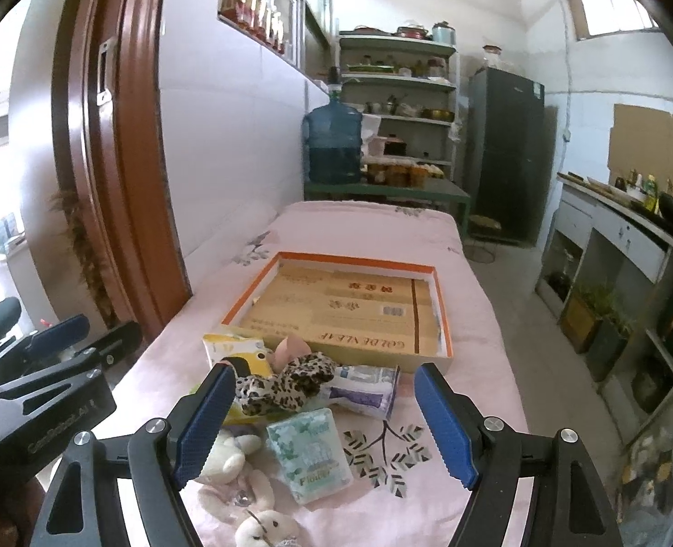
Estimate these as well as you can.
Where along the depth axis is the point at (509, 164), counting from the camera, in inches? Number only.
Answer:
74.1
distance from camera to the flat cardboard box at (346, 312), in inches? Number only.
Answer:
16.4
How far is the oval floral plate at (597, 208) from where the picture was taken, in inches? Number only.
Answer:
not in this picture
